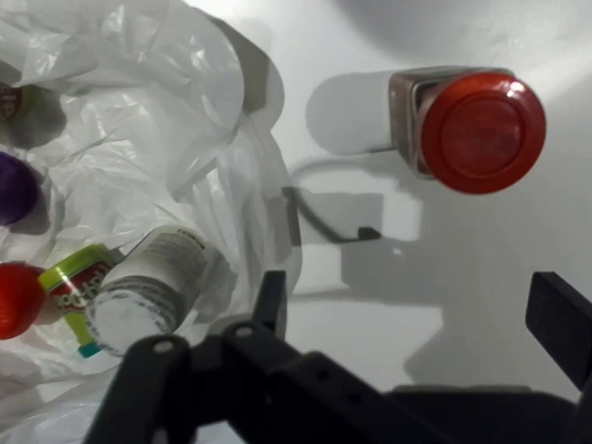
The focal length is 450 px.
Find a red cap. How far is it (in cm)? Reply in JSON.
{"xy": [485, 121], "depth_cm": 15.7}
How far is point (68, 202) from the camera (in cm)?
27.9
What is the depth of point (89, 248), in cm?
27.7
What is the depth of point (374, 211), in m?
0.283
